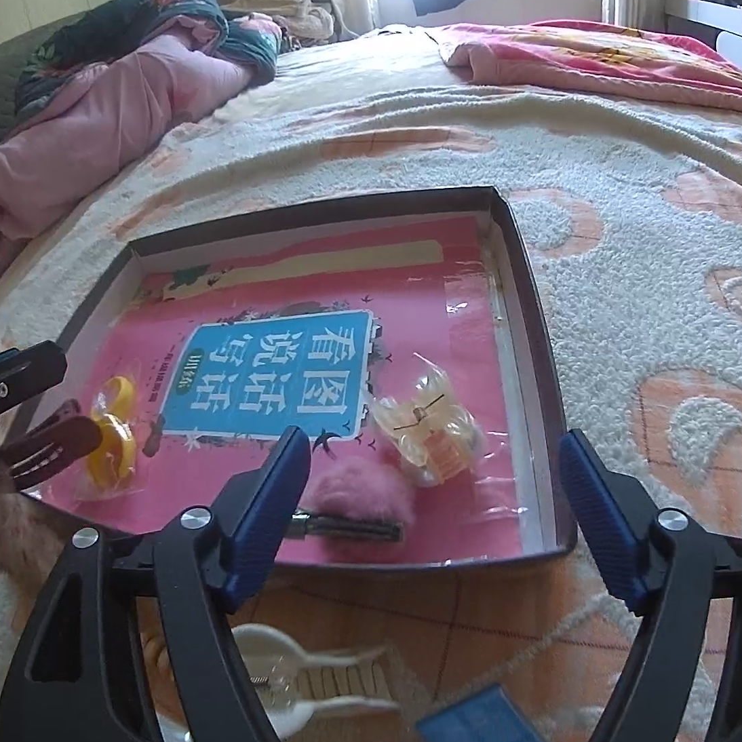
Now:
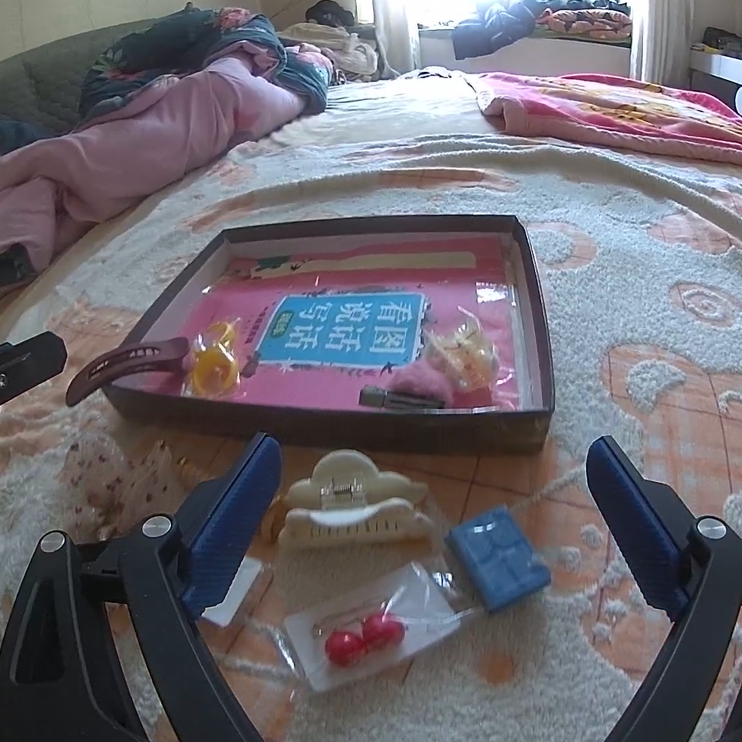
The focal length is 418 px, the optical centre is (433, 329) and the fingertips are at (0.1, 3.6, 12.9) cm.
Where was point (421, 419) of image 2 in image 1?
[364, 573]
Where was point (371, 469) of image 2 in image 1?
[294, 651]
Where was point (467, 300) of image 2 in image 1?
[432, 319]
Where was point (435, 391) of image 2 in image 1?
[382, 513]
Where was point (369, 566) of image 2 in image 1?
out of view
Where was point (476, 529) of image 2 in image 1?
[458, 727]
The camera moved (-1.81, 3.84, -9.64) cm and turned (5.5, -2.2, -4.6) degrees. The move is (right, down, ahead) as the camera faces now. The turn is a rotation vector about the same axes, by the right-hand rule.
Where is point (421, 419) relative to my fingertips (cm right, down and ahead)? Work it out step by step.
Match in image 1: (364, 573)
Lens distortion: too large to triangulate
Depth ≈ 19.9 cm
Right of the camera = (x - centre x) · depth / focal length = (421 - 433) · 19.9 / 418 = -0.6 cm
Down from the camera = (y - centre y) · depth / focal length = (419 - 329) · 19.9 / 418 = 4.3 cm
From the fingertips = (right, down, depth) - fingertips = (-0.6, 4.3, 19.9) - (0.1, 3.6, 12.9) = (-0.7, 0.7, 7.0) cm
Is that point where the fingertips would close? no
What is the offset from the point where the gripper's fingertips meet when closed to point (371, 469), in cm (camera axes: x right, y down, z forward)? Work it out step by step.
Match in image 1: (294, 651)
Lens distortion: too large to triangulate
Depth ≈ 18.0 cm
Right of the camera ≈ -2.8 cm
Down from the camera ≈ 6.3 cm
From the fingertips = (right, down, depth) - fingertips = (-2.8, 6.3, 18.0) - (0.1, 3.6, 12.9) = (-2.9, 2.7, 5.1) cm
Is that point where the fingertips would close? no
